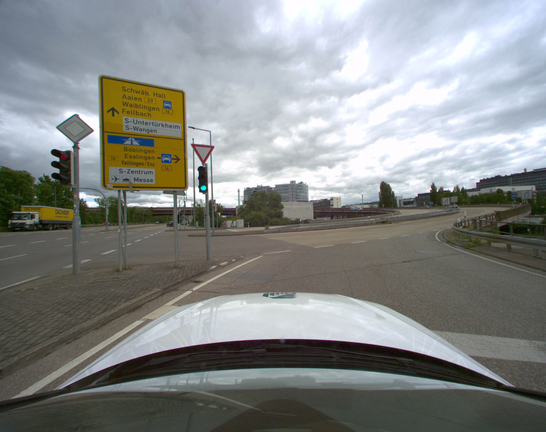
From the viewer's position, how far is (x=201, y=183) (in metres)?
7.16

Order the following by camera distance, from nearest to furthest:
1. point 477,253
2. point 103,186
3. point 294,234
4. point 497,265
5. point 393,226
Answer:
1. point 103,186
2. point 497,265
3. point 477,253
4. point 294,234
5. point 393,226

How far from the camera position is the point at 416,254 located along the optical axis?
321 inches

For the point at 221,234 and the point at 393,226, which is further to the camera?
the point at 393,226

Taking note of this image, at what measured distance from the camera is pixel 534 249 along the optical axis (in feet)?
22.7

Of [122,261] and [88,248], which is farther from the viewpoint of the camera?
[88,248]

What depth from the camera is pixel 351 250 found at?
940 centimetres

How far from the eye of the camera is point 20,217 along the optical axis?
31.3m

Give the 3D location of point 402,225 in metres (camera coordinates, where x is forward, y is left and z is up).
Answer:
(25.66, -15.76, -1.35)

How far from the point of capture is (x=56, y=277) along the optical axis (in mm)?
5331

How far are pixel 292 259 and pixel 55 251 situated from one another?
12.3m

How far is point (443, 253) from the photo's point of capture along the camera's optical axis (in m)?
8.31

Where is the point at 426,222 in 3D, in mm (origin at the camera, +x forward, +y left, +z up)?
(29238, -21454, -1029)

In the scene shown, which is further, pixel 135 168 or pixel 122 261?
pixel 122 261

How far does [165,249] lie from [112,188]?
6.14 meters

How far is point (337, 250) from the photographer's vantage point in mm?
9558

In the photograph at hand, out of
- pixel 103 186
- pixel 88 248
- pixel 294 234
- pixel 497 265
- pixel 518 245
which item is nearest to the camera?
pixel 103 186

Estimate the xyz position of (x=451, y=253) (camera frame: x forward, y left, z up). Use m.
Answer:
(8.40, -7.19, -1.56)

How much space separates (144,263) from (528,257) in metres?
13.4

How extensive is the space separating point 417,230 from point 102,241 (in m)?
27.0

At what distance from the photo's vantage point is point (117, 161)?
19.6ft

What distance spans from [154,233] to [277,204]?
56045mm

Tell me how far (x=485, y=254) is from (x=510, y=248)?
48.4 inches
